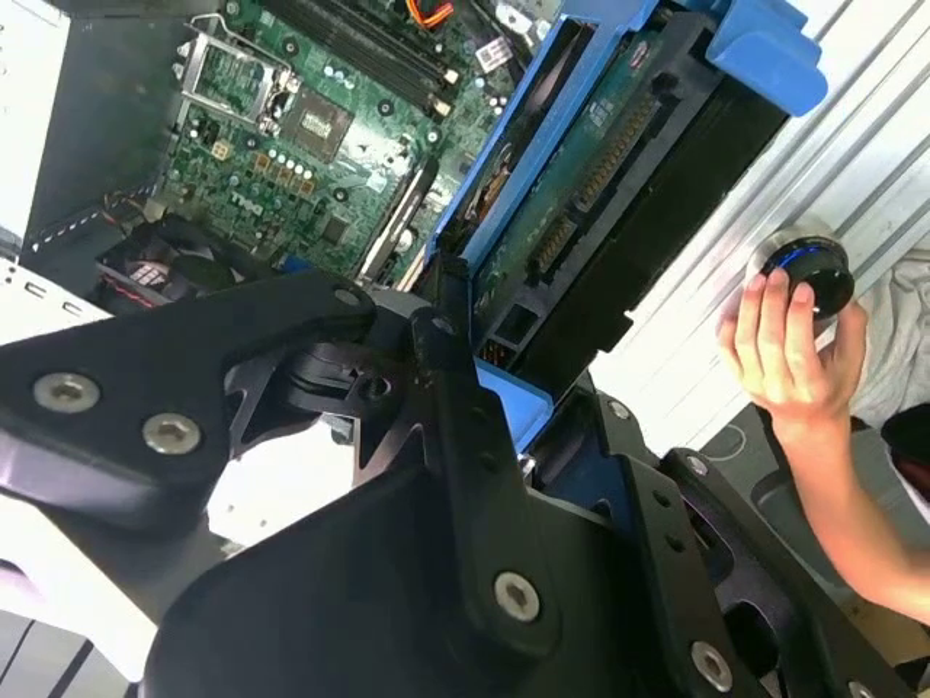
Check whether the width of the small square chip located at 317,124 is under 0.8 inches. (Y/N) N.
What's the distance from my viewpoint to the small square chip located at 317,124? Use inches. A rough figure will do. 16 inches from the camera.
